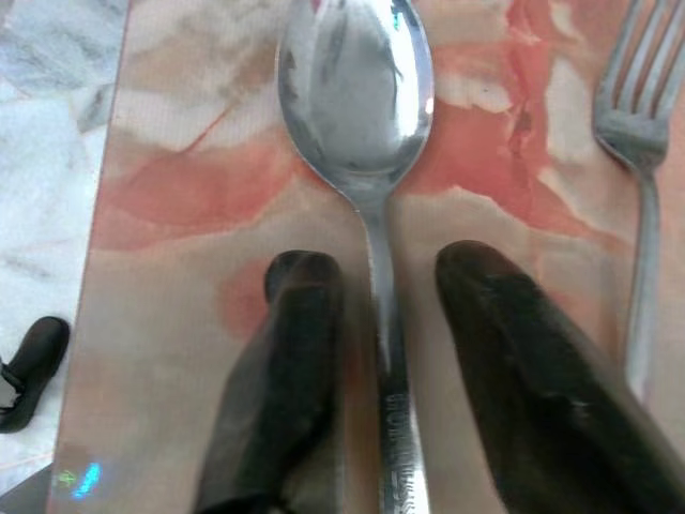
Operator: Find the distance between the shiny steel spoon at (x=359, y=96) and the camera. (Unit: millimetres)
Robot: 112 millimetres.
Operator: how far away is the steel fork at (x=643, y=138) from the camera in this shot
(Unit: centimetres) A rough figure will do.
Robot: 12 centimetres.
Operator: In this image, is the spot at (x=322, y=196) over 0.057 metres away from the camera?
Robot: Yep.
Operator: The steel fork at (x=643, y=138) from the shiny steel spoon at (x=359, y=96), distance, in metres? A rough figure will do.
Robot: 0.08 metres.
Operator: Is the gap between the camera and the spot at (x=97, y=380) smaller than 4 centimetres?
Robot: Nope.
